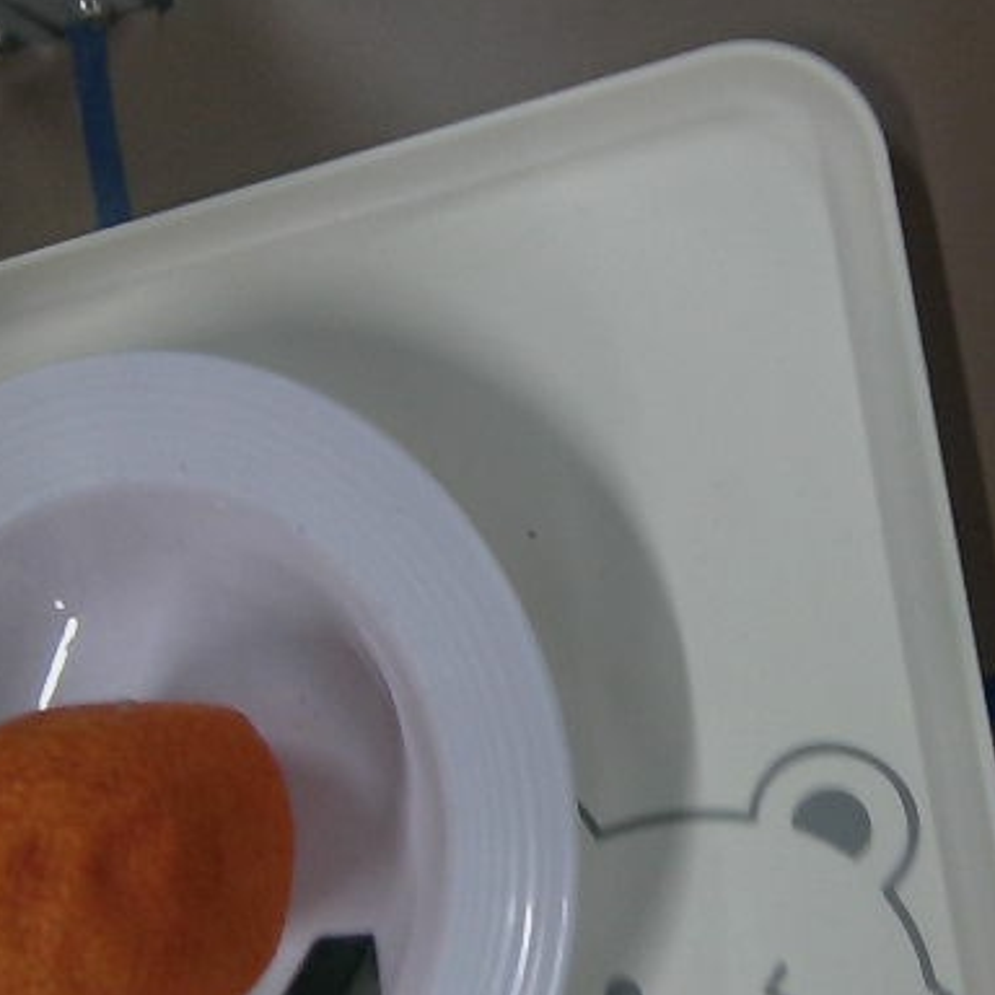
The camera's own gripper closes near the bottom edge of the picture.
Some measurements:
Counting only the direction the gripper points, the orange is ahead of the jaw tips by 2.4 inches.
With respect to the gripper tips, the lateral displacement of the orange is 4.4 inches left.
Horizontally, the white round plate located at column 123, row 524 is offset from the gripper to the left.
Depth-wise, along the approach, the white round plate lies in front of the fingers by 5.1 inches.
